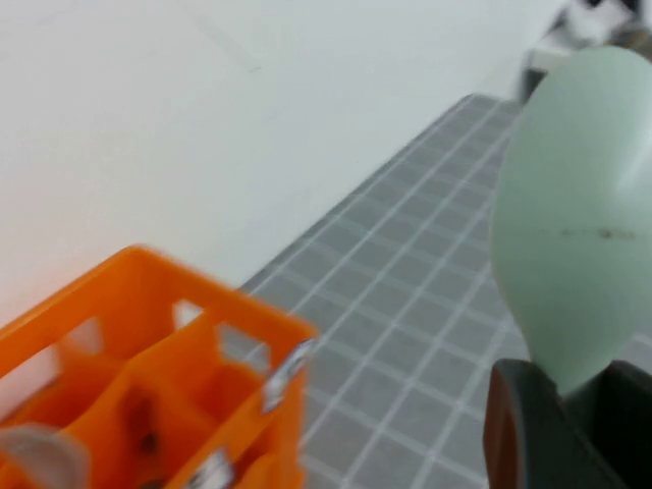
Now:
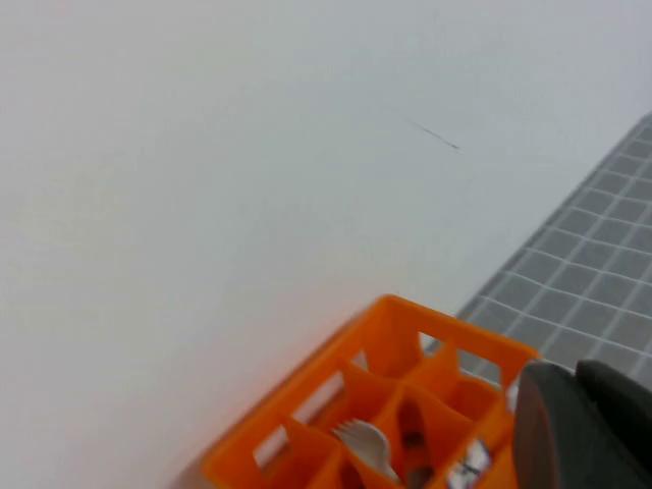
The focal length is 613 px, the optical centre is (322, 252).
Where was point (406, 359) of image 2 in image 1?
[157, 333]
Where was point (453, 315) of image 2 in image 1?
[236, 284]
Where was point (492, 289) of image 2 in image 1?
[287, 258]
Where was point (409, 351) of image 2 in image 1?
[159, 325]
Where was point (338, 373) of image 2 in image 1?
[52, 349]
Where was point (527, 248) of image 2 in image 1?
[330, 216]
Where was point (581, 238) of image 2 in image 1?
[387, 212]
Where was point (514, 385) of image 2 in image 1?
[280, 372]
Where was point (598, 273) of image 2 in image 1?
[400, 249]
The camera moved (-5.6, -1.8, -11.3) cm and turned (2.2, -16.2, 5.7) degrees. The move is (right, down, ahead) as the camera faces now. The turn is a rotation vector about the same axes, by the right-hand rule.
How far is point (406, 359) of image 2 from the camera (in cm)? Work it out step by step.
Match in image 1: (157, 333)
Lens distortion: small
Corrected for the turn = (157, 333) rotated by (-2.2, 16.2, -5.7) degrees = (343, 361)
Parallax in x = 343 - 406 = -63 px
Pixels from centre = 343 - 322 = 21 px
Depth = (focal length * move right - pixels from centre * move ahead) / parallax = (613 * (-5.6) - 21 * (-11.3)) / (-63) = (-3432.8 - (-237.3)) / (-63) = -3195.5 / (-63) = 50.7 cm
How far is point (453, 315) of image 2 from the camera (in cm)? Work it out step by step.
Match in image 1: (236, 284)
Lens distortion: small
Corrected for the turn = (236, 284) rotated by (-2.2, 16.2, -5.7) degrees = (415, 308)
Parallax in x = 415 - 453 = -38 px
Pixels from centre = 415 - 322 = 93 px
Depth = (focal length * move right - pixels from centre * move ahead) / parallax = (613 * (-5.6) - 93 * (-11.3)) / (-38) = (-3432.8 - (-1050.9)) / (-38) = -2381.9 / (-38) = 62.7 cm
